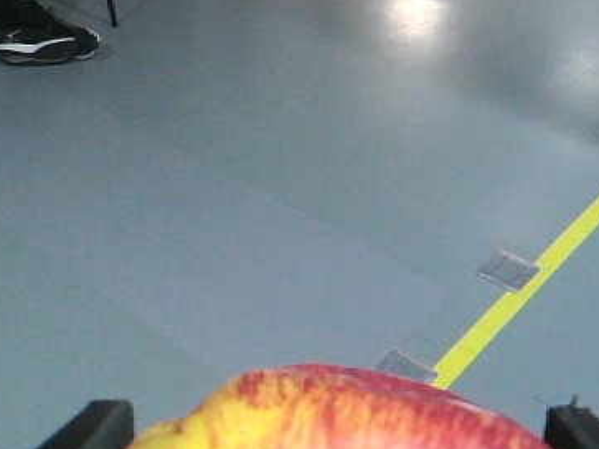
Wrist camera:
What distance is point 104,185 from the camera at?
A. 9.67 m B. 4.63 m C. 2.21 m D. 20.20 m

C

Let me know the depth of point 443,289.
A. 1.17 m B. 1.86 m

B

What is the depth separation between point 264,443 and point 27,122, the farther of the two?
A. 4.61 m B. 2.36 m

B

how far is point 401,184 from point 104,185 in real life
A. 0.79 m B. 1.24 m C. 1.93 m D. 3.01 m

A

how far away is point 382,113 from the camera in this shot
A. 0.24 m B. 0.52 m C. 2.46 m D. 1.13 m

C

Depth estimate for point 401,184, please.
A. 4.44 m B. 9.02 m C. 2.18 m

C

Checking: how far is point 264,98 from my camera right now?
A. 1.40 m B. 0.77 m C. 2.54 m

C

